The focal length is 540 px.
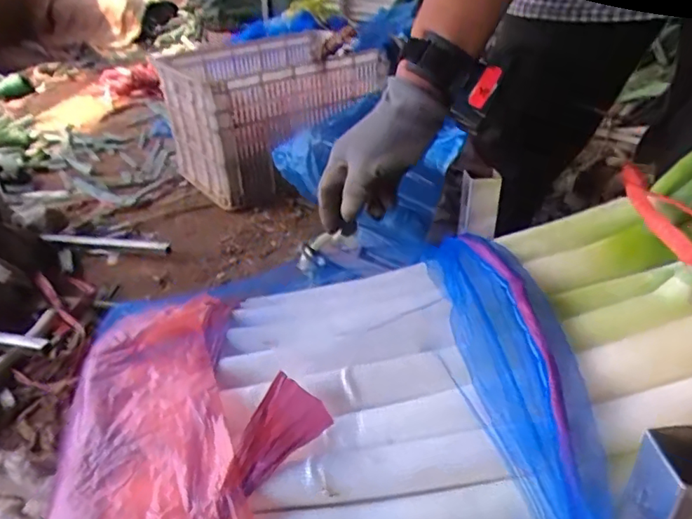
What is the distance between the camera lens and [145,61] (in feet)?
7.21

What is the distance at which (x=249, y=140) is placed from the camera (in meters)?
1.16

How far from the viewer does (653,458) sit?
0.20 m

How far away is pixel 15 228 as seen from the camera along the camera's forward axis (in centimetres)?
106.6

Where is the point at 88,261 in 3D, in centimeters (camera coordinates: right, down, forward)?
(-49.8, 0.5, 104.5)

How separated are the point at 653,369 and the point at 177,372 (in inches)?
10.06

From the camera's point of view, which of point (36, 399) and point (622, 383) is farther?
point (36, 399)

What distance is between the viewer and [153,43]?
2360 mm

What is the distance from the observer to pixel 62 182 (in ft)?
4.45

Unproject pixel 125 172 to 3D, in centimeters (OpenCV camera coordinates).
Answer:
(-59.0, -23.4, 144.8)

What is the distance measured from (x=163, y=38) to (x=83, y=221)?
1544mm

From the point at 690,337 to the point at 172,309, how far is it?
1.006 ft

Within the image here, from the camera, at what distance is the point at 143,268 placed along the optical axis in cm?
104.3

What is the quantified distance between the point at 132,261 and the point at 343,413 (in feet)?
2.90

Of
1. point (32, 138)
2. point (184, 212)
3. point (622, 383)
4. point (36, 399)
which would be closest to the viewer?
point (622, 383)

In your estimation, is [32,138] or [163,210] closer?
[163,210]

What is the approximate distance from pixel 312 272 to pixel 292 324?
639mm

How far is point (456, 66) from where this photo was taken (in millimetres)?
461

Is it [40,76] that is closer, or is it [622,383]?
[622,383]

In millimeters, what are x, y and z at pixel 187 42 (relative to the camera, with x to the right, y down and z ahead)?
(-727, -995, 2478)

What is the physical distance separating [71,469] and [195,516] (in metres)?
0.08

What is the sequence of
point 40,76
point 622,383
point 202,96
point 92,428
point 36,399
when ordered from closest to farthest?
point 622,383, point 92,428, point 36,399, point 202,96, point 40,76

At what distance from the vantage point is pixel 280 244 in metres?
1.10
